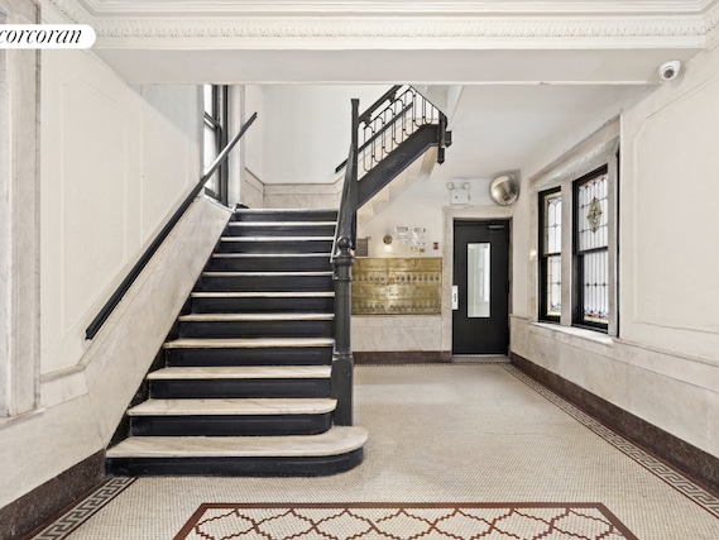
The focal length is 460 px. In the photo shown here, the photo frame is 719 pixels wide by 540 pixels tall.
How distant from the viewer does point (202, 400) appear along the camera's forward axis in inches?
121

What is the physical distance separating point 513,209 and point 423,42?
13.8ft

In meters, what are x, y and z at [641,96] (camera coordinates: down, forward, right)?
(-1.18, 3.14, 1.91)

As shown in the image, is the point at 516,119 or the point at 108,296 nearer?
the point at 108,296

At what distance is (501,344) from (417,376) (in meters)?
1.84

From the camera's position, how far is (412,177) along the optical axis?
6288mm

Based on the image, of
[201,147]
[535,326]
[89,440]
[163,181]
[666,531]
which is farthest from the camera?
[535,326]

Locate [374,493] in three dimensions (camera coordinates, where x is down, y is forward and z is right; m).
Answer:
(1.18, 2.43, 0.08)

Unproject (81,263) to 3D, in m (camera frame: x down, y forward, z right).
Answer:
(-0.03, 2.49, -1.48)

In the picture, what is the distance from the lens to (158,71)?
2.80m

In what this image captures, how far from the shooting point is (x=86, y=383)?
8.06ft

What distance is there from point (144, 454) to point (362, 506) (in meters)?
1.26

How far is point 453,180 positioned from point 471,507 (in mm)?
4882

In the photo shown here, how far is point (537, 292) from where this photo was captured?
5.58 metres

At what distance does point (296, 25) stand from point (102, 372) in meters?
2.19

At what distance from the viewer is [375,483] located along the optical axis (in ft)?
8.37

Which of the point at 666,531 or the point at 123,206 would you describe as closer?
the point at 666,531

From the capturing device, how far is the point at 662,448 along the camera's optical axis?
2.88 meters

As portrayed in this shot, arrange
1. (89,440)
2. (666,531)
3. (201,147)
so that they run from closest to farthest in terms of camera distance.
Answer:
(666,531)
(89,440)
(201,147)

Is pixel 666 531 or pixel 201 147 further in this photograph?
pixel 201 147

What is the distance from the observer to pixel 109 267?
2.75 meters

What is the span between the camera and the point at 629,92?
3.24 m

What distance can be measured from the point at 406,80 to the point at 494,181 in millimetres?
3668
